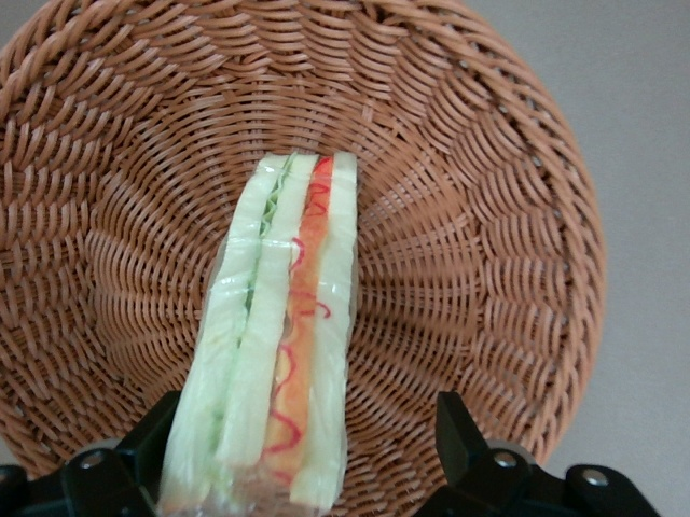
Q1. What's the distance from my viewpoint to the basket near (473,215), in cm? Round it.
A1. I'd say 21 cm.

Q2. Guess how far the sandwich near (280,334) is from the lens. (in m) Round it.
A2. I'd say 0.14 m.

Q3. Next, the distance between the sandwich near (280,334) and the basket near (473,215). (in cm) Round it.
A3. About 12 cm.

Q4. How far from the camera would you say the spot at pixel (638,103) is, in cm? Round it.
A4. I'd estimate 20 cm.

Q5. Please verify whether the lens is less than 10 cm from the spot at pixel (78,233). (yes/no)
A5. No

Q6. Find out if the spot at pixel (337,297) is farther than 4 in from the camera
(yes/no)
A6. Yes

